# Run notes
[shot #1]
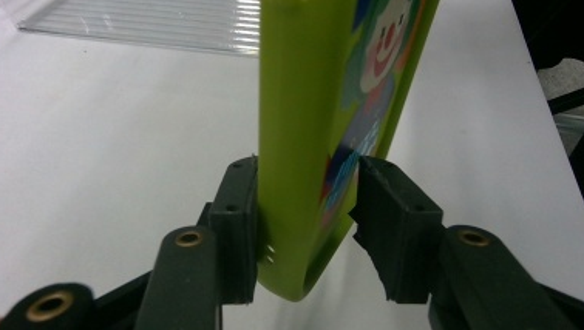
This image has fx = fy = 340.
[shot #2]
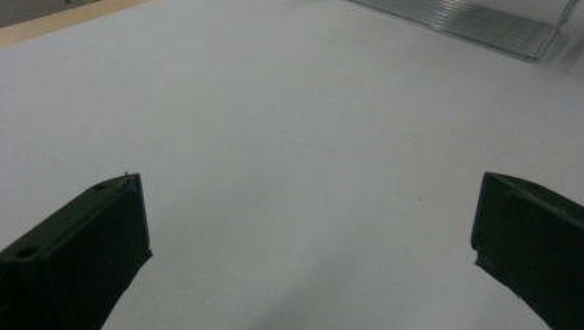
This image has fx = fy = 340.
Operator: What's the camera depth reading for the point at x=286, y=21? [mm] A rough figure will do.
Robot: 350 mm from the camera.
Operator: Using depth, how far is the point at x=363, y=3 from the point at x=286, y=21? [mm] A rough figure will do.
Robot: They're about 104 mm apart.
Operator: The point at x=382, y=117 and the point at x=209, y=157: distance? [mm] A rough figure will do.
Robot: Straight line: 129 mm.
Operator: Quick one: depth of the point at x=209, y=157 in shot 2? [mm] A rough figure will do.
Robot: Looks like 213 mm.
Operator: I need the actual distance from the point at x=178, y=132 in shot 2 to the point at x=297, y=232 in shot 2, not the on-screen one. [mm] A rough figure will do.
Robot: Estimated: 111 mm.
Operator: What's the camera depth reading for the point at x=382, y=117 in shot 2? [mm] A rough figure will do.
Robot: It's 250 mm away.
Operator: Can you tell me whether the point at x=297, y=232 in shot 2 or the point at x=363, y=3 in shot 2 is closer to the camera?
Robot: The point at x=297, y=232 in shot 2 sits closer.
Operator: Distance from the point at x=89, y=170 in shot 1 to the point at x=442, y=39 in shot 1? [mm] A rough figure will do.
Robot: Roughly 268 mm.
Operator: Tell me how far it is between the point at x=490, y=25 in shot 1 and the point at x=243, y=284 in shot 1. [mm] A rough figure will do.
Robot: About 308 mm.
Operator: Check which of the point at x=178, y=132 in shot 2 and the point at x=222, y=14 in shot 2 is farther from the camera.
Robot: The point at x=222, y=14 in shot 2 is the farther one.
